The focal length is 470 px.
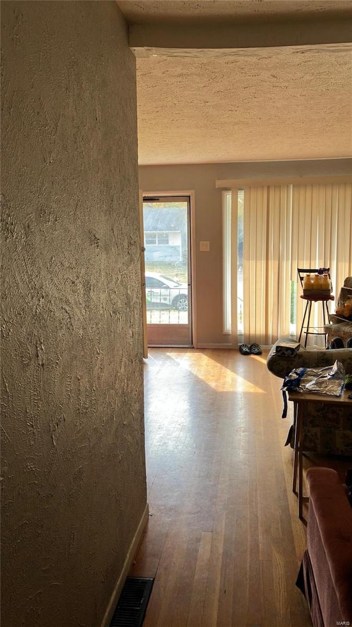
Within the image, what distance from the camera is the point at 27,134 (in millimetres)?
1135

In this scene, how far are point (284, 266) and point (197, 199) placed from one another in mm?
1491

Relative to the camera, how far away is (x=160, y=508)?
8.82 ft

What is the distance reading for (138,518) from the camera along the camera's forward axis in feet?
7.82

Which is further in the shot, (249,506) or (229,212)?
(229,212)

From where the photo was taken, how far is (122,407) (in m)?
2.08

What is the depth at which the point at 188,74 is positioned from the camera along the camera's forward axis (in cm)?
274

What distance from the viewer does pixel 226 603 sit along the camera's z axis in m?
1.98

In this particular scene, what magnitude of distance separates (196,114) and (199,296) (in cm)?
324

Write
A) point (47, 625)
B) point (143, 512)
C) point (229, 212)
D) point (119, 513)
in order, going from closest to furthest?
point (47, 625)
point (119, 513)
point (143, 512)
point (229, 212)

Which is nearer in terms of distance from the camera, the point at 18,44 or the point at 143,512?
the point at 18,44

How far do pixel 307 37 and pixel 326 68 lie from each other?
23.8 inches

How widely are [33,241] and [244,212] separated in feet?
17.9

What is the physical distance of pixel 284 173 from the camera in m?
6.21

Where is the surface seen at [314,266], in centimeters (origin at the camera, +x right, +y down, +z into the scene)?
(187, -63, 636)

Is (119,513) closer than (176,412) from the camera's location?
Yes

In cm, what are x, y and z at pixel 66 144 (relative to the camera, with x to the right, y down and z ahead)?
(-32, -50, 139)

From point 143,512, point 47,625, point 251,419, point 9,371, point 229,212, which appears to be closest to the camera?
point 9,371

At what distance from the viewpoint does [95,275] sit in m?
1.69

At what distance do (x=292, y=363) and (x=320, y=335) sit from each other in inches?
130

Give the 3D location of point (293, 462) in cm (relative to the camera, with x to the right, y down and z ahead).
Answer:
(78, 98, 311)

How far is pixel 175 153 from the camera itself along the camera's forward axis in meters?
5.55

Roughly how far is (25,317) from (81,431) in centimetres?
56
